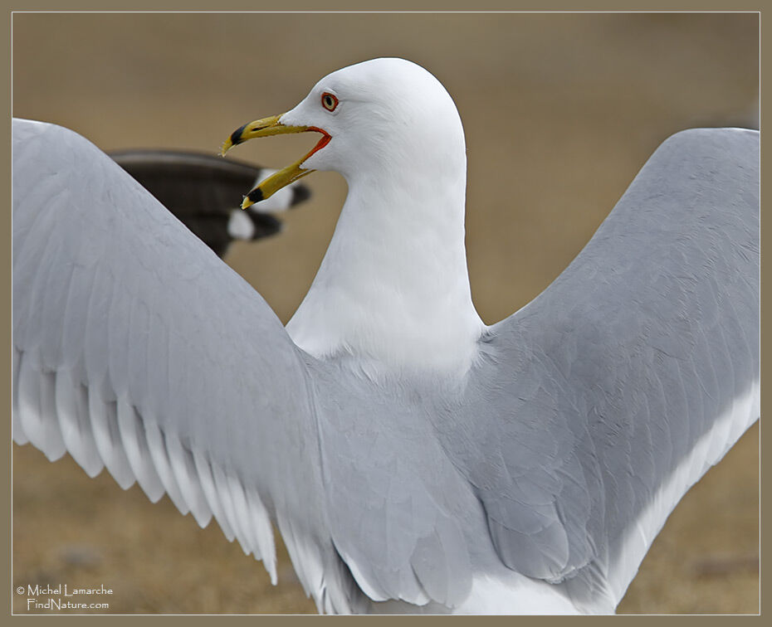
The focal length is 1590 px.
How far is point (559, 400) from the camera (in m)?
0.66
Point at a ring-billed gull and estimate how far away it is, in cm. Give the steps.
Location: (397, 362)
Opposite edges: (18, 323), (755, 397)
Apparent size = √((755 − 18)² + (397 − 323)²) = 741 px
Physical size ≈ 30.0 cm
Depth = focal length × physical size / apparent size = 1590 × 30.0 / 741 = 64.4 cm
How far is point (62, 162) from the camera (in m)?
0.61
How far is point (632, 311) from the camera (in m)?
0.67
